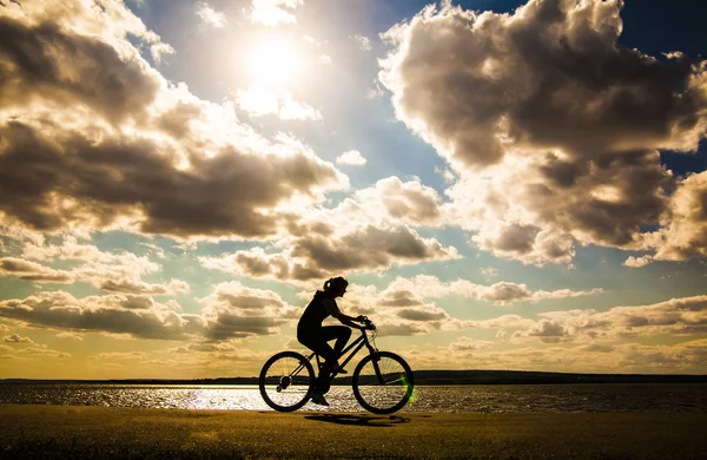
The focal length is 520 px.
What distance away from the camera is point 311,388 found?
11070mm

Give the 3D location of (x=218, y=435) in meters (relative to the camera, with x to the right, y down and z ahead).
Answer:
(-1.81, 2.77, 6.97)

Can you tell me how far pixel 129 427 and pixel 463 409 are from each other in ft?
147

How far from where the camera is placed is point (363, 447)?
6.24 metres

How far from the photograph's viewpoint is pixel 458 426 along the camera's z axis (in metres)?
8.34

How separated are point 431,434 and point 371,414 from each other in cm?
392

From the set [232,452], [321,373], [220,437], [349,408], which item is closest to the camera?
[232,452]

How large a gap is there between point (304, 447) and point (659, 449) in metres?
4.27

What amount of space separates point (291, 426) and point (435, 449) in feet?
8.97

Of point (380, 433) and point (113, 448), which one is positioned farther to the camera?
point (380, 433)

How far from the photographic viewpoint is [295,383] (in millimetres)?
11562

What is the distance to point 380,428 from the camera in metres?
7.91

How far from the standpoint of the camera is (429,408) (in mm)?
53125

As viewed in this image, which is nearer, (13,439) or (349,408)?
(13,439)

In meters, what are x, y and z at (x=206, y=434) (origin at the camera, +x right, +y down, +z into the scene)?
(-1.99, 2.77, 7.03)

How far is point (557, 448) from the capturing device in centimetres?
636

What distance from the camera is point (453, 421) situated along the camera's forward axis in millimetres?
8992

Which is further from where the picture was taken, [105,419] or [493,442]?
[105,419]

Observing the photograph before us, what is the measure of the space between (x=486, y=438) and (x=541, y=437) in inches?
34.3

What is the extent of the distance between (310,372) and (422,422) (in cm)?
325

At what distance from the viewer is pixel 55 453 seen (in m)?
5.49

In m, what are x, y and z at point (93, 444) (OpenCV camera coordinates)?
(-3.08, 2.53, 6.14)

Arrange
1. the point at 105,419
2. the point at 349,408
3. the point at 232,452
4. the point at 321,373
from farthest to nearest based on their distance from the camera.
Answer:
the point at 349,408 → the point at 321,373 → the point at 105,419 → the point at 232,452
